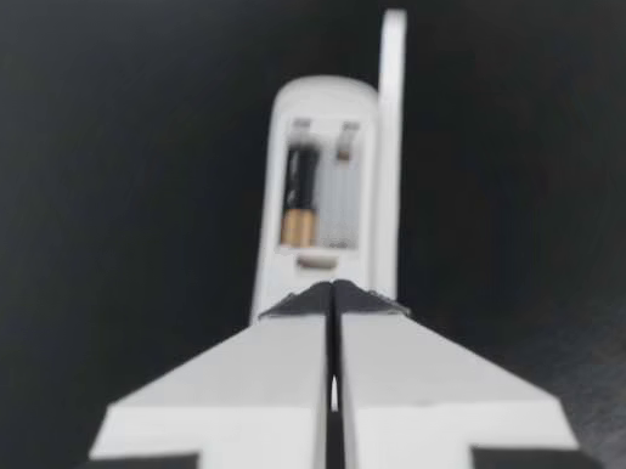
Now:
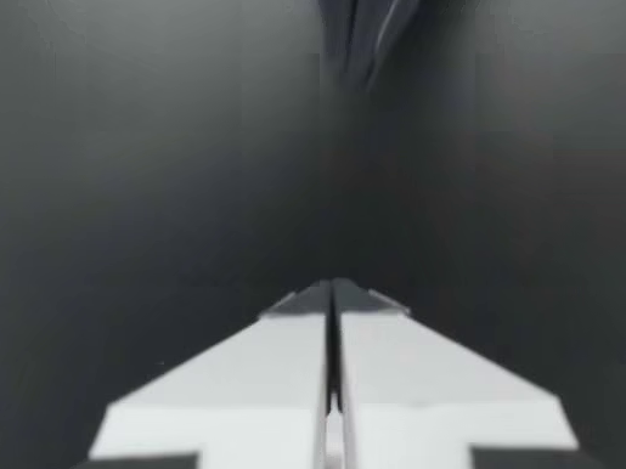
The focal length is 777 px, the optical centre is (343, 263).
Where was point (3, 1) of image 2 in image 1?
out of view
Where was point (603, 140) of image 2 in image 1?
out of view
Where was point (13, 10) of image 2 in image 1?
out of view
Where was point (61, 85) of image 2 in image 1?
out of view
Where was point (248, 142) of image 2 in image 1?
out of view
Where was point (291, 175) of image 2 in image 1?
out of view
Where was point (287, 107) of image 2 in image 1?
out of view
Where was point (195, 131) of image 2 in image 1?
out of view
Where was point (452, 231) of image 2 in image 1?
out of view
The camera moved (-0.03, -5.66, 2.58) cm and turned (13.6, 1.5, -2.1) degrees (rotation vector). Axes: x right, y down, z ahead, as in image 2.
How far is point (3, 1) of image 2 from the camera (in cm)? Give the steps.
Match in image 1: out of view, so can't triangulate
Depth ≈ 29.1 cm
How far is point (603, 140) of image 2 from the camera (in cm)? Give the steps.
Match in image 1: out of view, so can't triangulate
Depth ≈ 28.2 cm
